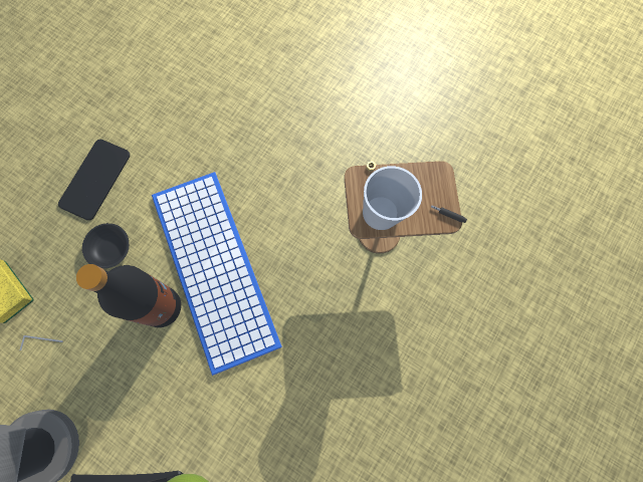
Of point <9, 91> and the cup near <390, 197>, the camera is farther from point <9, 91>.
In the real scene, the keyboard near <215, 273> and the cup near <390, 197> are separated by 14 inches, point to point.
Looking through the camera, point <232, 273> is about 32 inches away.
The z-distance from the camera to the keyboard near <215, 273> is 32 inches.
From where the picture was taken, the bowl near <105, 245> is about 32 inches away.
